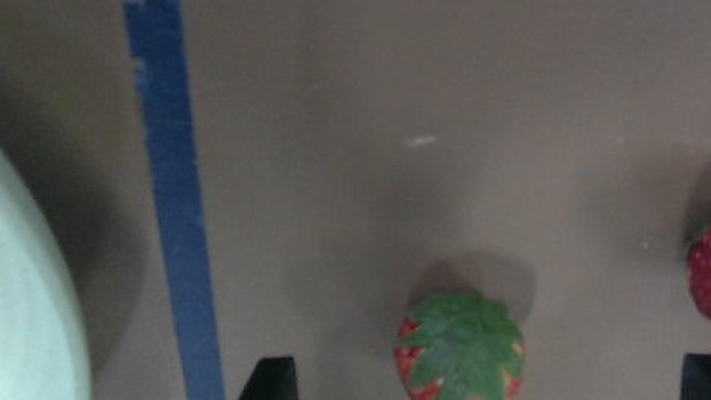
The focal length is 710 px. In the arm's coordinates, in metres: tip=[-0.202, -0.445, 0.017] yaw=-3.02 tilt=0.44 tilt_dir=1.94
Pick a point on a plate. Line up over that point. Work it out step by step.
Plate: pixel (14, 376)
Spot straight below the gripper: (488, 381)
Gap right in the image ~ -0.104 m
Gap up in the image ~ 0.006 m
Image right, in the arm's axes = (cos(yaw), sin(yaw)) = (cos(-3.02), sin(-3.02)) = (-0.993, -0.121)
Image up, in the arm's axes = (-sin(yaw), cos(yaw)) = (0.121, -0.993)
Move = gap right * image right + gap up * image up = -0.104 * (-0.993, -0.121) + 0.006 * (0.121, -0.993) = (0.104, 0.007) m
Goal = tip + move = (-0.202, -0.445) + (0.104, 0.007) = (-0.098, -0.438) m
Distance to move = sqrt(0.104**2 + 0.007**2) = 0.104 m
Lined up before moving (within 0.02 m)? 0.104 >= 0.02, so no
